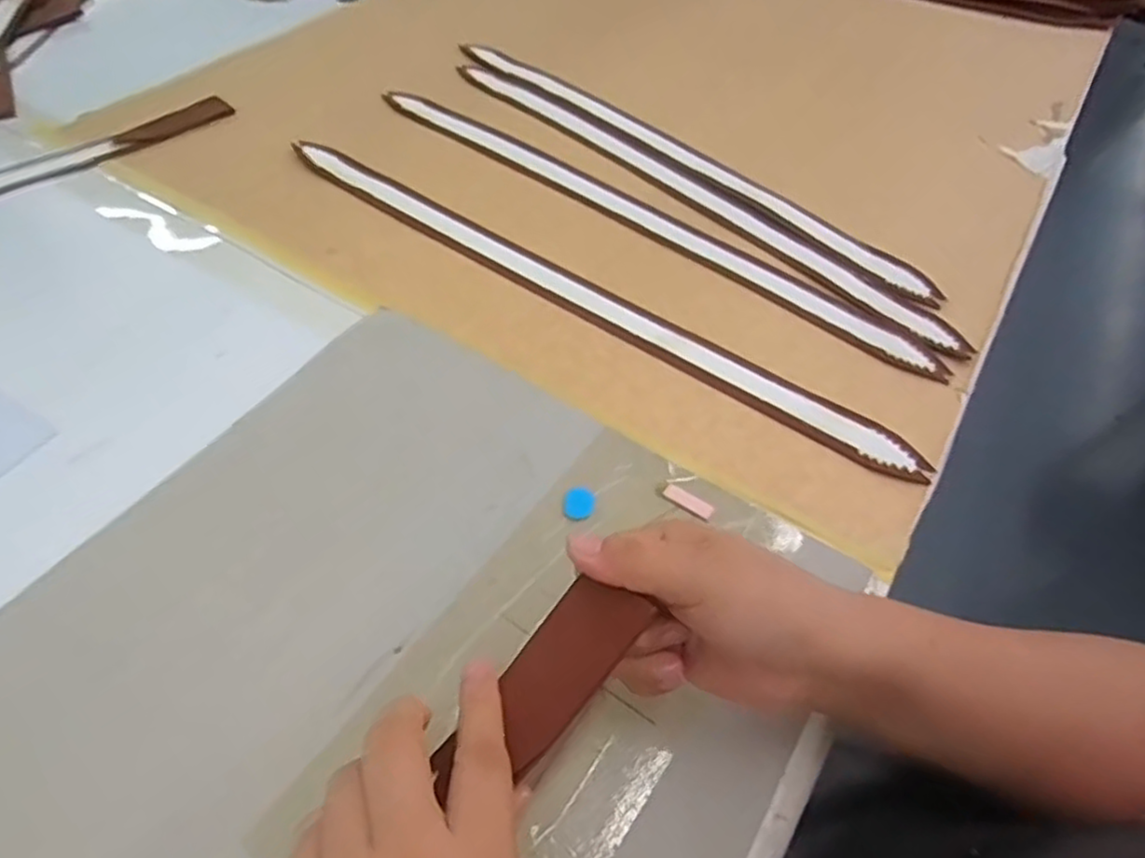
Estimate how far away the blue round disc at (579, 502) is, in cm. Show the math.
Edges: (579, 486), (579, 521)
Physical size ≈ 2.0 cm
Size in the image = 521 − 486 = 35 px
Focal length ≈ 700 px
Depth = focal length × physical size / size in the image = 700 × 2.0 / 35 = 40.0 cm
